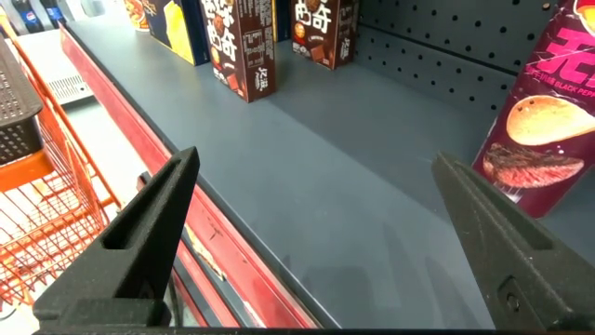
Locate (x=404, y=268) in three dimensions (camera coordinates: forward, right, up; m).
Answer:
(0.228, 0.080, -0.075)

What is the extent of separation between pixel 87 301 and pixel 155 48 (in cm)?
52.4

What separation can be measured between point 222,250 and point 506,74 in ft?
1.140

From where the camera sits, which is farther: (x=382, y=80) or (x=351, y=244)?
(x=382, y=80)

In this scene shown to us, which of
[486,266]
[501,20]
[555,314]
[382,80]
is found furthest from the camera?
[382,80]

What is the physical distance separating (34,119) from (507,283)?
606mm

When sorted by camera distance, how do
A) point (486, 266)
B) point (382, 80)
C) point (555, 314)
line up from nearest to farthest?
point (555, 314) < point (486, 266) < point (382, 80)

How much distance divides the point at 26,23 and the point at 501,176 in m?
2.350

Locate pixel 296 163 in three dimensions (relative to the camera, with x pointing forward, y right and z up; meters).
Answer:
(0.307, -0.001, 0.004)

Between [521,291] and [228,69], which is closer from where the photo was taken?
[521,291]

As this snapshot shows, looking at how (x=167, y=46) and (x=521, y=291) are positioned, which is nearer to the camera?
(x=521, y=291)

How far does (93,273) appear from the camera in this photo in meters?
0.068

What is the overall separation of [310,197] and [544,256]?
207mm

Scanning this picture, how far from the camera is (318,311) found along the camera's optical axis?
0.684 feet

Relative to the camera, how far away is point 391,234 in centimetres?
24.9

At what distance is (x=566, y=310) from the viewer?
2.50 inches

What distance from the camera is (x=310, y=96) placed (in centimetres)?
39.5

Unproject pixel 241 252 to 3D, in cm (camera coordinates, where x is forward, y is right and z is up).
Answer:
(24.9, -4.5, -6.9)

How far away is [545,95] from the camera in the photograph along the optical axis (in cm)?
21.1

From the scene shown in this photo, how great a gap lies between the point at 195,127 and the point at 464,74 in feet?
1.050

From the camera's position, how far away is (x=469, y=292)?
215mm

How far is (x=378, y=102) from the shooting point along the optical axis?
0.379 m

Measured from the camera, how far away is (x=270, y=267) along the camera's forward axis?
0.755ft
